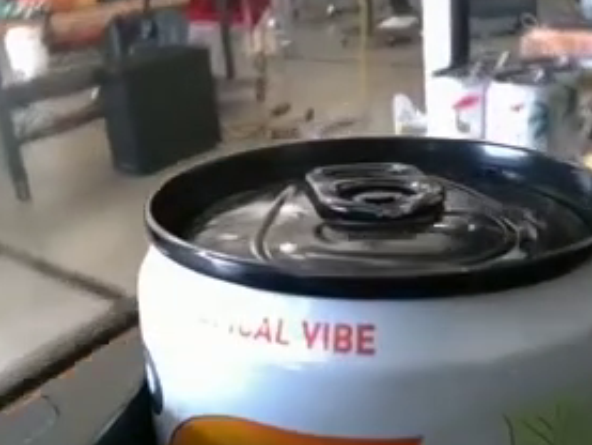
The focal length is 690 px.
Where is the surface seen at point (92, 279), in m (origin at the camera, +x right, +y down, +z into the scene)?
(-0.795, 0.222, 2.745)

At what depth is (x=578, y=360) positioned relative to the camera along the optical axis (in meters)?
0.07

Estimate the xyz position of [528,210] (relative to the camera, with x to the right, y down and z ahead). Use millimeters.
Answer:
(28, -1, 83)

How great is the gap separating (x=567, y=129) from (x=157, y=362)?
582 millimetres

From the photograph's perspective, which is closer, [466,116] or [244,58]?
[466,116]

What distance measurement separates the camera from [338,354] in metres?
0.06

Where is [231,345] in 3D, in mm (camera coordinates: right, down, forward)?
(-6, 12, 66)

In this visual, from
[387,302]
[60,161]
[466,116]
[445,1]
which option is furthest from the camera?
[60,161]

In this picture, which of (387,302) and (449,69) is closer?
(387,302)

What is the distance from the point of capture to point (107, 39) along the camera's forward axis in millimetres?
3972

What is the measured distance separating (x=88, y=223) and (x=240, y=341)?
3.35m

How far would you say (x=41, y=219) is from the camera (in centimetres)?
339.0

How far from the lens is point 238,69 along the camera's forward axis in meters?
4.72

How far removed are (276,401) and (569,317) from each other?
29 mm

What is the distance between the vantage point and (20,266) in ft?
9.56

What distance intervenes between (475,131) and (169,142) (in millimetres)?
3399

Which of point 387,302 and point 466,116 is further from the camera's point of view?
point 466,116

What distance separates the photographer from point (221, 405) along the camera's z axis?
6.8 centimetres

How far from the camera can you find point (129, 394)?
0.08 meters

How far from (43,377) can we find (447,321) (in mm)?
500

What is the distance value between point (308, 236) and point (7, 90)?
399.3 cm

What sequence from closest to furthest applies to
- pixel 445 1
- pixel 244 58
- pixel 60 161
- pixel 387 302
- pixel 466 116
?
pixel 387 302 → pixel 466 116 → pixel 445 1 → pixel 60 161 → pixel 244 58

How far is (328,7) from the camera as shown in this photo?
16.166ft
